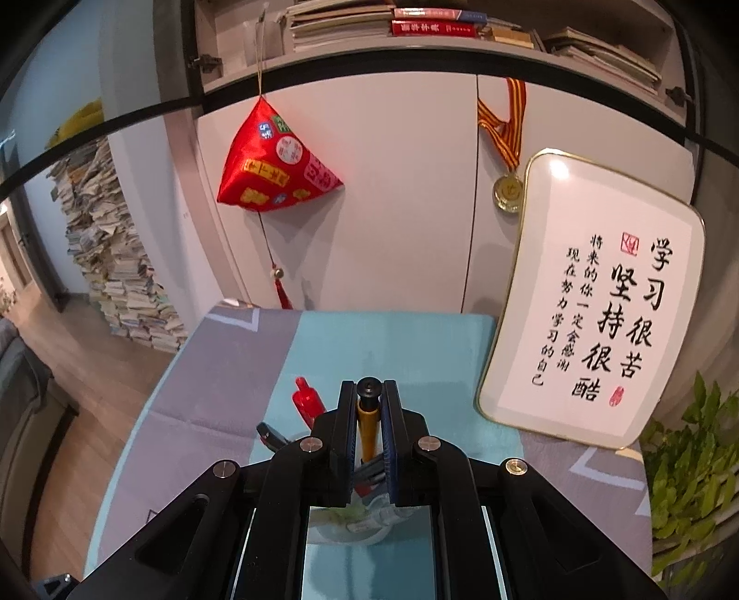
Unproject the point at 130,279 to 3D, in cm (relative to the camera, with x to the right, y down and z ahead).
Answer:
(-89.7, -13.8, 80.0)

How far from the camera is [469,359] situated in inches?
11.72

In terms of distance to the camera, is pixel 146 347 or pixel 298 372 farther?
pixel 146 347

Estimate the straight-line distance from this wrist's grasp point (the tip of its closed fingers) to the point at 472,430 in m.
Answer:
0.159

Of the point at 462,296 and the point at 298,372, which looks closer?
the point at 298,372

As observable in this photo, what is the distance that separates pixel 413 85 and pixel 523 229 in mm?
315

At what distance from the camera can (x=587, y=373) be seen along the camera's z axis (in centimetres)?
18.6

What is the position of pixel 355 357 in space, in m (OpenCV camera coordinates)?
(-0.013, 0.048, 0.315)

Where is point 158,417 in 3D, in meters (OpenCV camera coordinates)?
(-0.251, 0.122, 0.259)

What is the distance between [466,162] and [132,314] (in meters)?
1.360

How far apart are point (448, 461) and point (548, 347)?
182 mm

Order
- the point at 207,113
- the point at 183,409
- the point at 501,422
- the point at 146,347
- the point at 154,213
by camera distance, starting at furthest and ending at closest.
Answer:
the point at 146,347
the point at 154,213
the point at 207,113
the point at 183,409
the point at 501,422

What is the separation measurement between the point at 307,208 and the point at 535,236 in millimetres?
418

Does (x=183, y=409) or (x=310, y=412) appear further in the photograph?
(x=183, y=409)

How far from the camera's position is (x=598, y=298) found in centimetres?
17.1

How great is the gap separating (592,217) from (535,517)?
0.701 feet

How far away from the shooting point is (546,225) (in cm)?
17.8

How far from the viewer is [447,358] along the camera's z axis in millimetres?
303

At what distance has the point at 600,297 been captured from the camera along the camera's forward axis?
16.9cm

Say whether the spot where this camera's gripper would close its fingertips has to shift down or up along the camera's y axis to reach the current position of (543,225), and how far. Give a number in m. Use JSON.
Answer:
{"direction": "up", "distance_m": 0.105}

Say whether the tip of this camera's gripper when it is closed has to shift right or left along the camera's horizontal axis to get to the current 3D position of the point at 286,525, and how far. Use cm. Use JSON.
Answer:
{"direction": "left", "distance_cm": 1.9}

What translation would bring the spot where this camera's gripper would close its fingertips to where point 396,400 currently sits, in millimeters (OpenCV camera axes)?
(10, -4, -25)

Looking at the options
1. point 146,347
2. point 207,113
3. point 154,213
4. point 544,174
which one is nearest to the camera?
point 544,174

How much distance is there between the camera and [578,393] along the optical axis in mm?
192

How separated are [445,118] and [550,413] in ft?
1.372

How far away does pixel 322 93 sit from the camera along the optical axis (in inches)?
13.72

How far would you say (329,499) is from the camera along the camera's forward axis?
0.213ft
